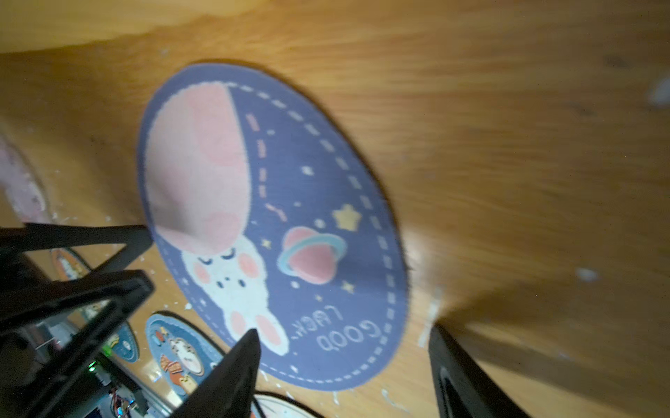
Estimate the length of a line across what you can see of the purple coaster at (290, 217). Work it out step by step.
Real size ≈ 16.6 cm
Opposite edges: (170, 78), (376, 375)
Apparent size = √((376 − 170)² + (375 − 78)²) = 361 px
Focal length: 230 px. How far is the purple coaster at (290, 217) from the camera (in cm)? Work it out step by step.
Depth = focal length × real size / apparent size = 230 × 16.6 / 361 = 10.6 cm
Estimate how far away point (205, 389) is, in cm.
6.7
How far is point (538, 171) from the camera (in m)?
0.06
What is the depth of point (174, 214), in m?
0.15
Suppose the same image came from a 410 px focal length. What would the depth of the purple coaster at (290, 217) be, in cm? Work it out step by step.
Depth = focal length × real size / apparent size = 410 × 16.6 / 361 = 18.9 cm
